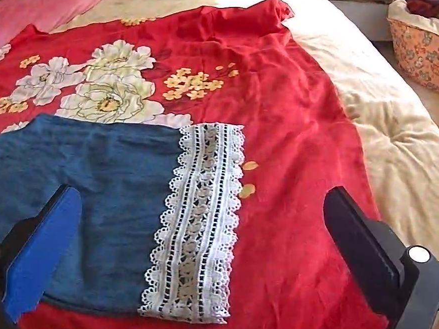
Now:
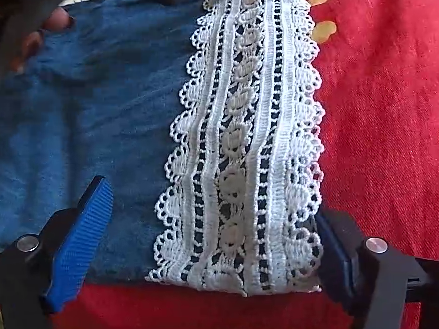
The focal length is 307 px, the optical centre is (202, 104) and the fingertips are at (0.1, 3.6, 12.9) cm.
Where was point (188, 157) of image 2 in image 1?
[164, 252]
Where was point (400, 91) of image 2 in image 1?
[281, 232]
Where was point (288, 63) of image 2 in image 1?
[222, 211]
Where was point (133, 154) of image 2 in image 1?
[131, 246]
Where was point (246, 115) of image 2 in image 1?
[197, 237]
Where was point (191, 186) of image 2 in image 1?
[165, 267]
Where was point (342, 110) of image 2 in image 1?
[247, 239]
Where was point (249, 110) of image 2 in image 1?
[198, 234]
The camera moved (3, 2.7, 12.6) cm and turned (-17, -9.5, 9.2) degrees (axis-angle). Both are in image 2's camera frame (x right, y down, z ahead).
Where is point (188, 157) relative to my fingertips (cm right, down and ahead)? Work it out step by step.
In image 1: (164, 252)
Lens distortion: large, but it mostly cancels out here
With the camera's turn undone = (164, 252) rotated by (17, 9.5, -9.2) degrees = (231, 151)
Disparity in x = 231 - 188 = 43 px
Pixels from centre = 231 - 202 = 29 px
Depth = (focal length * move right - pixels from centre * move ahead) / disparity = (307 * 3 - 29 * 12.6) / 43 = (921 - 365.4) / 43 = 555.6 / 43 = 12.9 cm
Right of the camera = (x - centre x) * depth / focal length = (188 - 202) * 12.9 / 307 = -0.6 cm
Down from the camera = (y - centre y) * depth / focal length = (157 - 104) * 12.9 / 307 = 2.2 cm
From the fingertips = (right, down, depth) - fingertips = (-0.6, 2.2, 12.9) - (0.1, 3.6, 12.9) = (-0.7, -1.4, 0.0) cm
Between the fingers? maybe
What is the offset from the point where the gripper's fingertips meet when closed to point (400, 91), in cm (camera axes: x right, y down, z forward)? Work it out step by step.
In image 1: (281, 232)
Lens distortion: too large to triangulate
Estimated depth ~ 11.4 cm
Right of the camera ~ 8.7 cm
Down from the camera ~ -0.6 cm
From the fingertips = (right, down, depth) - fingertips = (8.7, -0.6, 11.4) - (0.1, 3.6, 12.9) = (8.6, -4.2, -1.5) cm
Between the fingers? no
